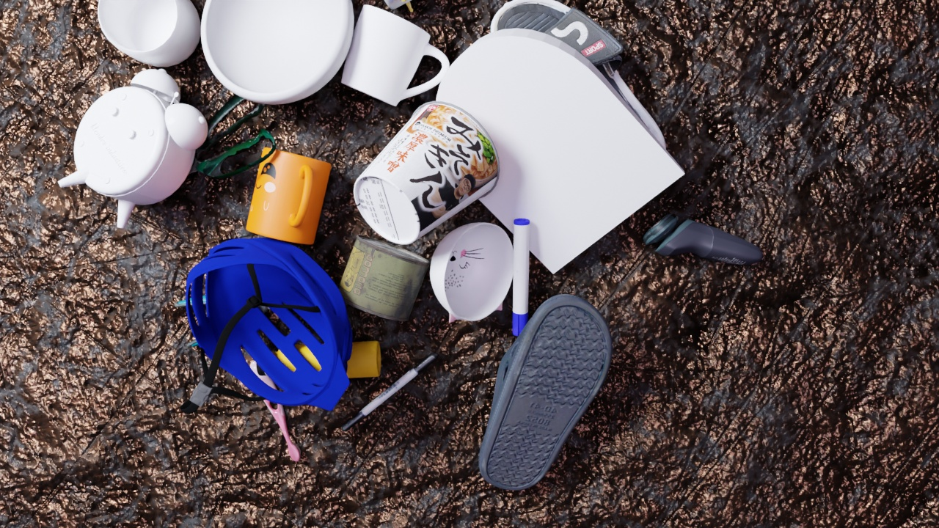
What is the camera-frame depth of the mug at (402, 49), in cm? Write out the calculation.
Opposite edges: (353, 32), (446, 73)
True span across the view: about 11.4 cm
Apparent span = sqrt((446 - 353)^2 + (73 - 32)^2) = 102 px
Focal length: about 670 px
Depth = focal length * true span / apparent span = 670 * 11.4 / 102 = 74.9 cm
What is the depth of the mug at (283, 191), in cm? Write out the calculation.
Opposite edges: (296, 153), (276, 239)
True span across the view: about 10.0 cm
Apparent span = sqrt((296 - 276)^2 + (239 - 153)^2) = 88 px
Depth = focal length * true span / apparent span = 670 * 10.0 / 88 = 76.1 cm
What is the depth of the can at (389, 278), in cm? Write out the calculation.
Opposite edges: (346, 265), (418, 292)
True span across the view: about 9.0 cm
Apparent span = sqrt((418 - 346)^2 + (292 - 265)^2) = 77 px
Depth = focal length * true span / apparent span = 670 * 9.0 / 77 = 78.3 cm
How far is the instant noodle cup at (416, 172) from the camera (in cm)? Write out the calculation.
Opposite edges: (373, 230), (480, 124)
True span across the view: about 16.1 cm
Apparent span = sqrt((480 - 373)^2 + (230 - 124)^2) = 151 px
Depth = focal length * true span / apparent span = 670 * 16.1 / 151 = 71.4 cm
